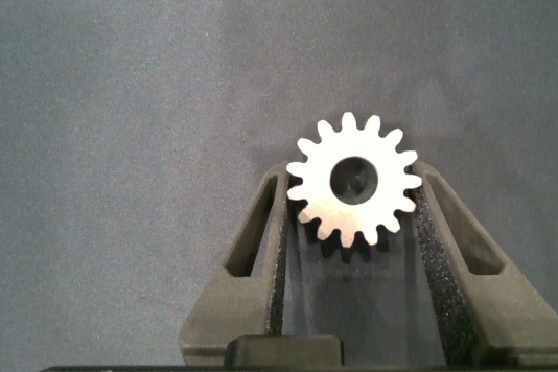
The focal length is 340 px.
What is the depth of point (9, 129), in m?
0.13
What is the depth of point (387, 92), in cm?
12.5
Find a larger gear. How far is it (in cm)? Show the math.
Location: (328, 209)
Edges: (351, 113), (356, 233)
Size in the image = √((356 − 351)² + (233 − 113)²) = 120 px
Real size ≈ 3.8 cm
Distance = focal length × real size ÷ size in the image = 340 × 3.8 ÷ 120 = 10.8 cm
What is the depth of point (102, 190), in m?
0.13
